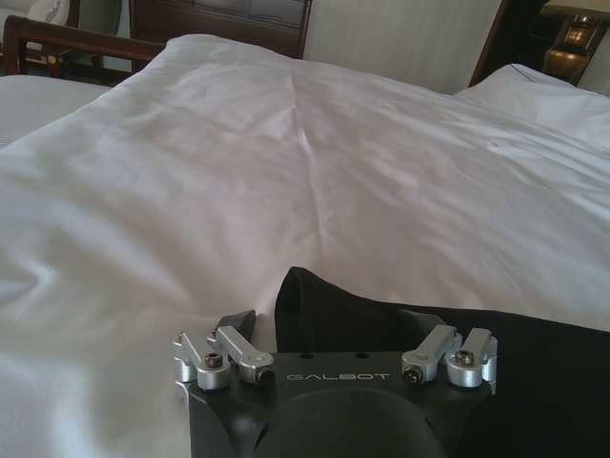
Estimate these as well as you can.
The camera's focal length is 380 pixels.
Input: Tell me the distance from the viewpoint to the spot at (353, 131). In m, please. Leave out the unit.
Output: 0.579
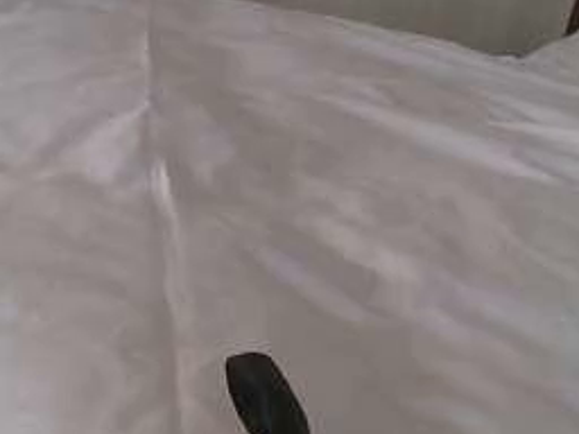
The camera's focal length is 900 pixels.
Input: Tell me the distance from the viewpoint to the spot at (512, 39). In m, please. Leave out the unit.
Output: 3.609
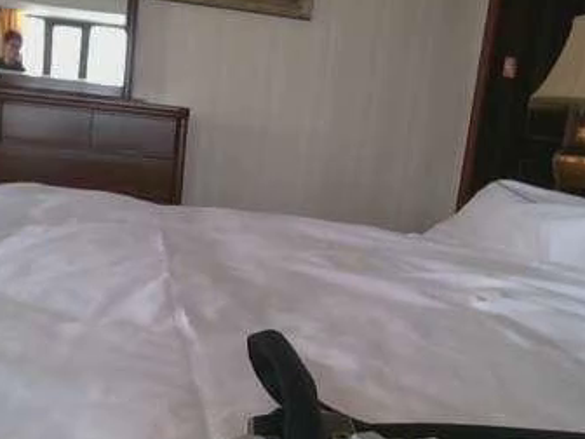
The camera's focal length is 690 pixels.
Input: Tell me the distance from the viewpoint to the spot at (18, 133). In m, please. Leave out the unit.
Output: 2.754
